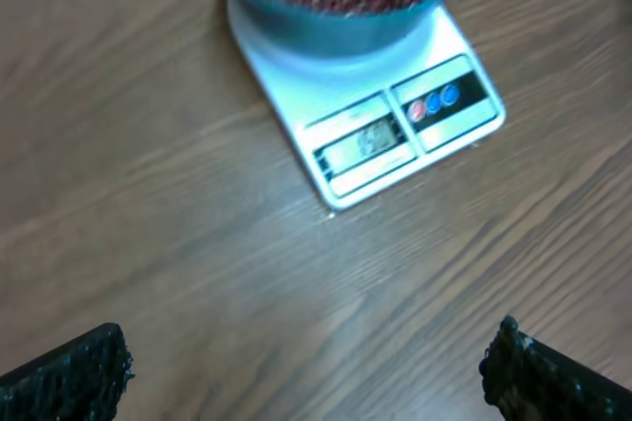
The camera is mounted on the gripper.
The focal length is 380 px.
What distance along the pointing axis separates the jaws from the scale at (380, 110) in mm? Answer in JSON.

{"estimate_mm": 205}

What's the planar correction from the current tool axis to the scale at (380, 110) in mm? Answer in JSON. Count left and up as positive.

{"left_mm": -48, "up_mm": 18}

